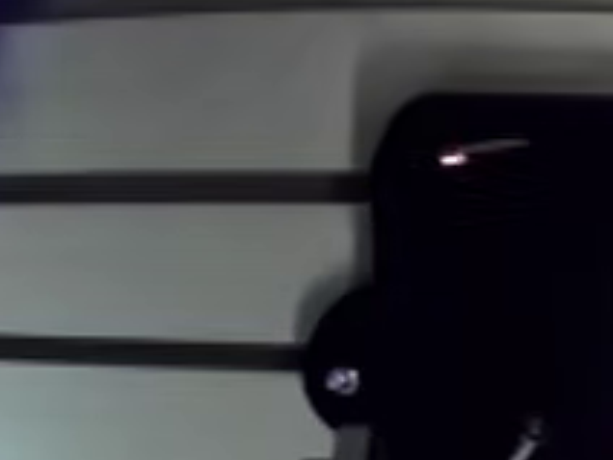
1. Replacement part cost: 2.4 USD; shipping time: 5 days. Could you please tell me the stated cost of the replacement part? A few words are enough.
2.4 USD
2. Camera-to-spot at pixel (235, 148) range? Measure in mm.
280 millimeters
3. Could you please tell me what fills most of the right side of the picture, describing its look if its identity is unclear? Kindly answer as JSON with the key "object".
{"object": "large black shape, exact identity unclear"}
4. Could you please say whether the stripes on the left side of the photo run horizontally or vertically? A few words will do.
They run horizontally.
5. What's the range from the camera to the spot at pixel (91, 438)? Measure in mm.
328 millimeters
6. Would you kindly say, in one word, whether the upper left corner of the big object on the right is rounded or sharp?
Rounded
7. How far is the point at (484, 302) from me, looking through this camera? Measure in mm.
277 millimeters
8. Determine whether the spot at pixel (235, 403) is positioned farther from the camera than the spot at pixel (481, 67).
yes
